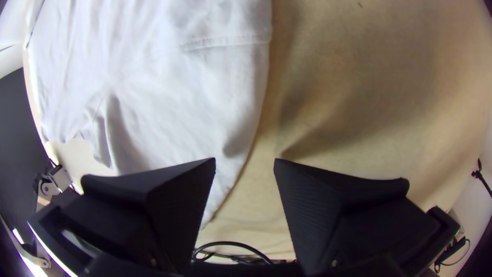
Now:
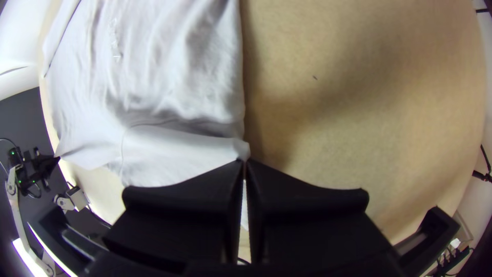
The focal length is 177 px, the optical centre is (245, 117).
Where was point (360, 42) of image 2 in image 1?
out of view
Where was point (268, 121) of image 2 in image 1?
[302, 50]
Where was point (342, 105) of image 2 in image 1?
[388, 43]
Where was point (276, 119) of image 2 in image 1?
[313, 48]
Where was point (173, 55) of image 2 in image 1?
out of view
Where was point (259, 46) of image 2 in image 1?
out of view
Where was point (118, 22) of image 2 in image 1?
out of view
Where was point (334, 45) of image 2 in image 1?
out of view
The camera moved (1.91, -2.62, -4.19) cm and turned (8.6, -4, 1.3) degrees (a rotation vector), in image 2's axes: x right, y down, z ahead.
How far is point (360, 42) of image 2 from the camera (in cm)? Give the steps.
In image 1: out of view, so can't triangulate
Estimated depth ≈ 9.7 cm
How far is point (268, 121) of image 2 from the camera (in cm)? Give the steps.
In image 1: (302, 50)
Lens distortion: too large to triangulate
Estimated depth ≈ 13.0 cm
